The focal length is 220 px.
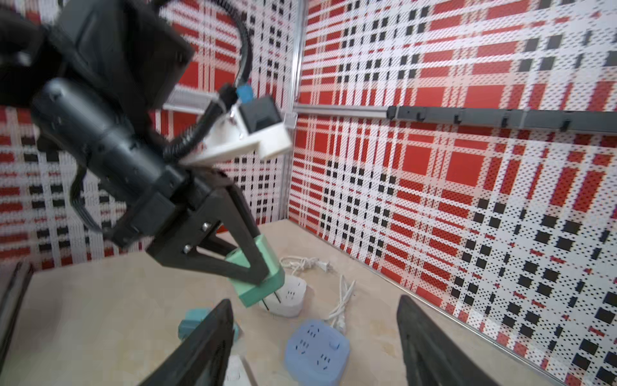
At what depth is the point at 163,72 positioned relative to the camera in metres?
0.161

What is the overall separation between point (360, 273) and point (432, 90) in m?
0.514

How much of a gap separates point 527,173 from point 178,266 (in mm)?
630

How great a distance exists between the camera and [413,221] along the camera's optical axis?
0.635 metres

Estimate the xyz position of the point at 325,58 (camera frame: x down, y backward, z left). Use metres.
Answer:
(-0.446, -0.791, -0.049)

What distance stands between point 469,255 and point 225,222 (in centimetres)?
61.5

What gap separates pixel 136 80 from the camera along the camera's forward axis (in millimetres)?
154

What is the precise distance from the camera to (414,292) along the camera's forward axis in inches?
25.28

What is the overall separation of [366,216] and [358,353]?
0.401 m

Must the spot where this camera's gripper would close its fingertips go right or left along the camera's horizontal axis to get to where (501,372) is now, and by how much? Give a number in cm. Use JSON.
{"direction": "right", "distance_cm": 36.2}

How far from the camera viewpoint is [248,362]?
14.42 inches

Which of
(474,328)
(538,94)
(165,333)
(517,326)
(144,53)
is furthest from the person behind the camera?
(474,328)

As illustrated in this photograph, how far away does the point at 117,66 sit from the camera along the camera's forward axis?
146mm

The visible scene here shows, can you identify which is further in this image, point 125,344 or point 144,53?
point 125,344

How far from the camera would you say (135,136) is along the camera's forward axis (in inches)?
6.63

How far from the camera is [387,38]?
24.66 inches

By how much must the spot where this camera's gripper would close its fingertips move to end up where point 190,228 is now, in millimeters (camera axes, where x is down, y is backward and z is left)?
(-22, -66, 90)

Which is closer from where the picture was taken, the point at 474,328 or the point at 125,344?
the point at 125,344

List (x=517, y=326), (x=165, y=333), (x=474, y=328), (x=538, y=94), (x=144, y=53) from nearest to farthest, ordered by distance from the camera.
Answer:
(x=144, y=53), (x=165, y=333), (x=538, y=94), (x=517, y=326), (x=474, y=328)

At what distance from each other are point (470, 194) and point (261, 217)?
2.498 feet

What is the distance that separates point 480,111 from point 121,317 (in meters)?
0.828

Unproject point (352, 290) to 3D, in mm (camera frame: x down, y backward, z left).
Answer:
(254, -573, -106)

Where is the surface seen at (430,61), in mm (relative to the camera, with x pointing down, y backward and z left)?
(-306, -556, -303)

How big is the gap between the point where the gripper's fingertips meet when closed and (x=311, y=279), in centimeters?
53.7

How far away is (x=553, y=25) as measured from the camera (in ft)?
1.332

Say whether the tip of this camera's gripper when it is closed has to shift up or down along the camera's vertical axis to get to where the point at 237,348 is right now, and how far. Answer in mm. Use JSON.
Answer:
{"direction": "down", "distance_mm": 218}

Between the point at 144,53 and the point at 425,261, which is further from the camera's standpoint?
the point at 425,261
